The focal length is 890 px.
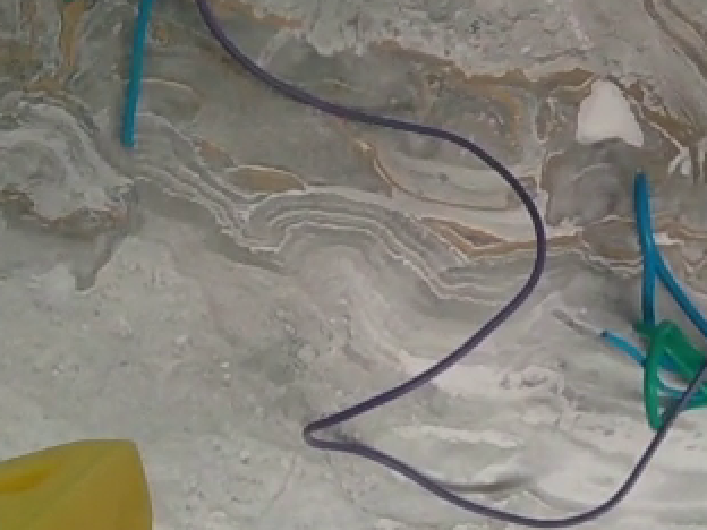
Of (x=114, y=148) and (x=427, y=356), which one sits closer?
(x=114, y=148)

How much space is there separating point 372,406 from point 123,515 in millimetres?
117

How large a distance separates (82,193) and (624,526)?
0.156 metres

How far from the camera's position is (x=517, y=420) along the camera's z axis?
0.220 m

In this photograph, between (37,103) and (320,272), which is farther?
(320,272)

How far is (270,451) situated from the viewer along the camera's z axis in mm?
200

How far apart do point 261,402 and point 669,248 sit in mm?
116

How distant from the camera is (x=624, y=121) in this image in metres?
0.230

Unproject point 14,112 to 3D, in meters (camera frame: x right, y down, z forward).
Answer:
(-0.066, -0.030, 0.181)

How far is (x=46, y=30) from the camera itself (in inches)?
7.16

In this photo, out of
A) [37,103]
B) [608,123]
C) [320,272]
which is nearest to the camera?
[37,103]

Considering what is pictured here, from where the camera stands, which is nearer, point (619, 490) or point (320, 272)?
point (320, 272)

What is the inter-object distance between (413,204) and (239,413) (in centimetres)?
6.0

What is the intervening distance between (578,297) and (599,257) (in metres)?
0.012

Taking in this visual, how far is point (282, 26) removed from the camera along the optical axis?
19.8 centimetres

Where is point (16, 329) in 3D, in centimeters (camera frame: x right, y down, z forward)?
(-6.4, 1.2, 18.2)

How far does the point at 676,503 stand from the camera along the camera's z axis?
0.779 ft

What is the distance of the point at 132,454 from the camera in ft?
0.322

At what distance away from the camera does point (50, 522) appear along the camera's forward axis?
0.269ft

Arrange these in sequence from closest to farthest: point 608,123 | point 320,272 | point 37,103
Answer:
point 37,103 → point 320,272 → point 608,123

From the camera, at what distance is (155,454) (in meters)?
0.192

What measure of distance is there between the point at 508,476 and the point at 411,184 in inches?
2.95

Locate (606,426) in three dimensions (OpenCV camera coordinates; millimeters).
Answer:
(65, 42, 229)
